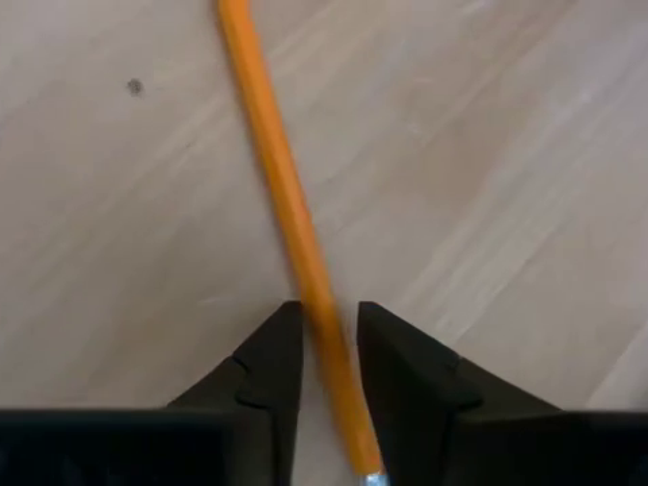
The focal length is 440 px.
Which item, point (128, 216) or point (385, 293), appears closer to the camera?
point (128, 216)

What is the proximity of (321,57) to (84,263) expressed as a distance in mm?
70

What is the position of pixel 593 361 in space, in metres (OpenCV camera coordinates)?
(0.076, 0.033, 0.130)

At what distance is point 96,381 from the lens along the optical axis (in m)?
0.084

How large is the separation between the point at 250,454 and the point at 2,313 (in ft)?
0.218

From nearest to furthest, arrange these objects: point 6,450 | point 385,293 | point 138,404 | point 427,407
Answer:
point 6,450 < point 427,407 < point 138,404 < point 385,293

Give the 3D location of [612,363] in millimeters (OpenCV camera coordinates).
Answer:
(82, 35, 132)

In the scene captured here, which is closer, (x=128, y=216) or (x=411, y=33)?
(x=128, y=216)

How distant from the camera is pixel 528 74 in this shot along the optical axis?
125 mm

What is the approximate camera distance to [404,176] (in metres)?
0.110

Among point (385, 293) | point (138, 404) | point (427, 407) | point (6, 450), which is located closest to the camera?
point (6, 450)

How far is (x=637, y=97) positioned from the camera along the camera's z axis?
0.139 m

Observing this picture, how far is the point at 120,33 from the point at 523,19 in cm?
10.5

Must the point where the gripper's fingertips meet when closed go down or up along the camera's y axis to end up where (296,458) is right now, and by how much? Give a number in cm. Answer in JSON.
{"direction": "down", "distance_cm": 2.9}

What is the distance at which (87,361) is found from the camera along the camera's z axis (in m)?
0.083

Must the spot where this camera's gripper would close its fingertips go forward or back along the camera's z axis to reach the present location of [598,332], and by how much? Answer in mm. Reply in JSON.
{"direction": "forward", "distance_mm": 21}

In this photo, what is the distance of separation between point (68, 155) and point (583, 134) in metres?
0.134

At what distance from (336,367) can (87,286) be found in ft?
0.183

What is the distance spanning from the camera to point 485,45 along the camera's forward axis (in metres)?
0.120

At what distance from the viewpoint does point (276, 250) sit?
98mm

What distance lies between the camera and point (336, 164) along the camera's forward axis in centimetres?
10.4

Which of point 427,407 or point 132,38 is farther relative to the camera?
point 132,38

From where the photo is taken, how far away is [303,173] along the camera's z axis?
101 millimetres

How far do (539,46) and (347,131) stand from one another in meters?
0.064

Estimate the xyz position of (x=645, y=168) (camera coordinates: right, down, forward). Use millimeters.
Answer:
(95, -22, 139)

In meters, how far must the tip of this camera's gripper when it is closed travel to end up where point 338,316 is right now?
0.008

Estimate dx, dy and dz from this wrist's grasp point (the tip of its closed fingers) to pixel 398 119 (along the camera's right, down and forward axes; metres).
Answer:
(0.018, -0.050, 0.000)
